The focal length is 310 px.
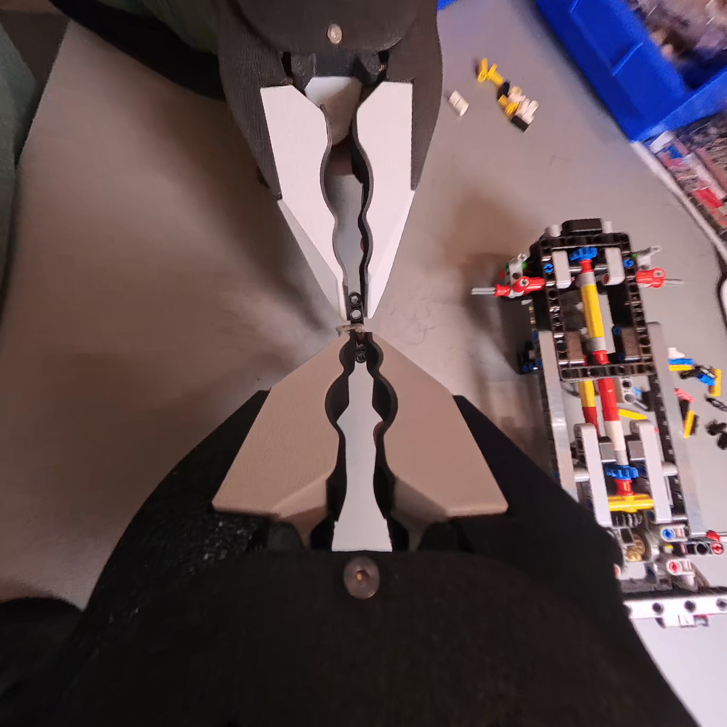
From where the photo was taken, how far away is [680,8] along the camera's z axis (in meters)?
0.254

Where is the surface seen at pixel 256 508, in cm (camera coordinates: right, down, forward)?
(-2.2, 3.0, 6.4)

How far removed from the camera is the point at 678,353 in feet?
0.830

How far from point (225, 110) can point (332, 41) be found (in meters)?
0.155

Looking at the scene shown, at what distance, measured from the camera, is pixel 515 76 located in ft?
0.959

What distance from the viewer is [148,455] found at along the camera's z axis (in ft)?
0.555

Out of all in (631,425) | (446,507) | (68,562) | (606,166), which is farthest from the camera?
(606,166)

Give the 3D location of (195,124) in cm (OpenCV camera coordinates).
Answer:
(-12.1, -17.3, 22.0)

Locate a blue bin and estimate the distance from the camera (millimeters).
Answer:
(629, 59), 263 millimeters

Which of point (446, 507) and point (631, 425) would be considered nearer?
point (446, 507)

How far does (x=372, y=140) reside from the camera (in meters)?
0.135

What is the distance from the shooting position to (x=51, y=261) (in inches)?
7.19

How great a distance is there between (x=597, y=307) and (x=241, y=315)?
0.714ft

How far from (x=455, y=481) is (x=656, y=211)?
37.5cm

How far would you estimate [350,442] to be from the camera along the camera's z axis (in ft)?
0.625

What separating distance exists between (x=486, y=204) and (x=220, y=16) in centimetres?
20.7

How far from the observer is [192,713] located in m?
0.037

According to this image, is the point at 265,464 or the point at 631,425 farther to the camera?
the point at 631,425
